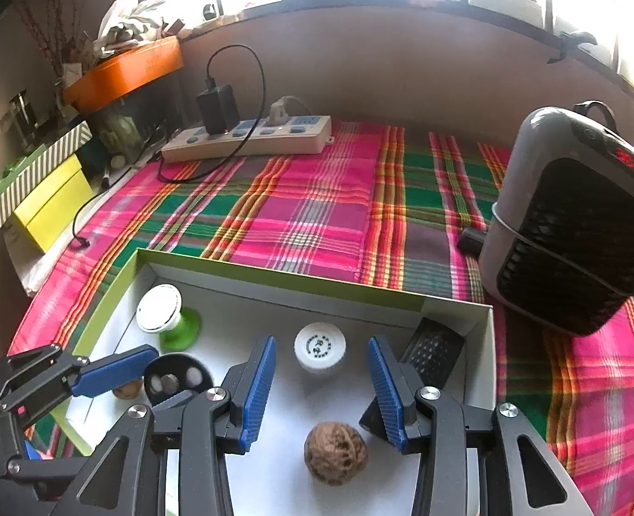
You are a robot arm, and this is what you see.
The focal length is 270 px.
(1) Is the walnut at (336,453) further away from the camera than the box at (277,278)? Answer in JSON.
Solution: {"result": false}
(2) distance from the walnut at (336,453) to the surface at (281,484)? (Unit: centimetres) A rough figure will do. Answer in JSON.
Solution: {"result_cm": 4}
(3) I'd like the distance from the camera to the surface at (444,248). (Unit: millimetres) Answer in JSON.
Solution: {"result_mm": 195}
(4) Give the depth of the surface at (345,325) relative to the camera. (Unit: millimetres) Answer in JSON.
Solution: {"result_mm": 157}
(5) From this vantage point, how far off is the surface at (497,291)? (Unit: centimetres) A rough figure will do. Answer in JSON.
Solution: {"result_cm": 14}
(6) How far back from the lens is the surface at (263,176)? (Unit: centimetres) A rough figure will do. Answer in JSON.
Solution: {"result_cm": 28}
